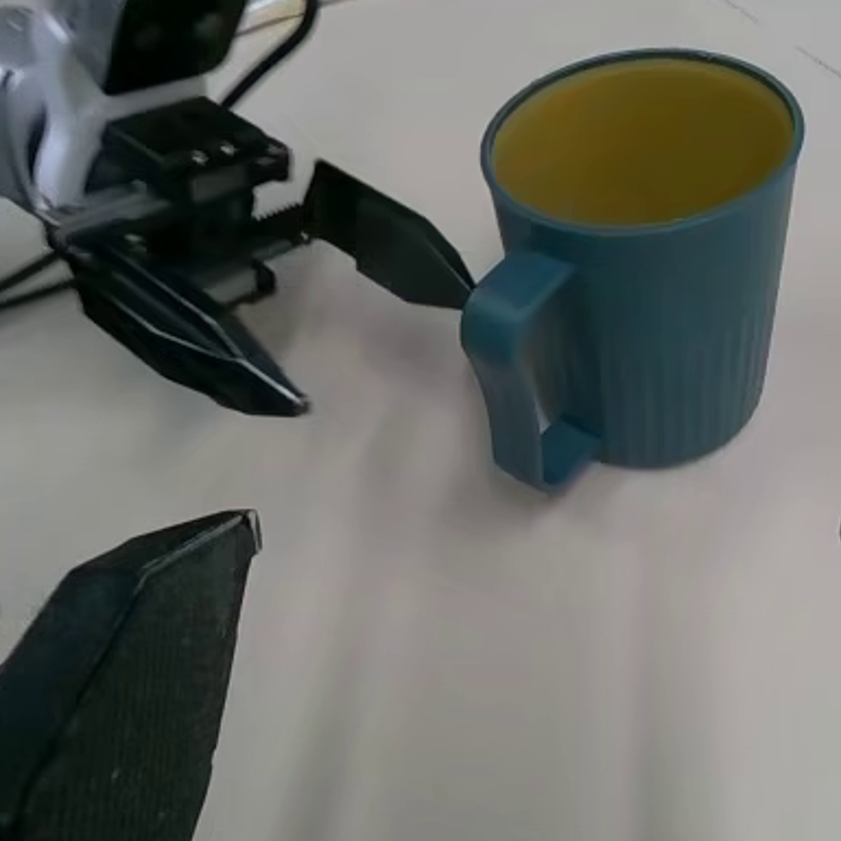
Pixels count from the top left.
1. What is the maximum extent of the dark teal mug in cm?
11.3
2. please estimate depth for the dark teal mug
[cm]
22.2
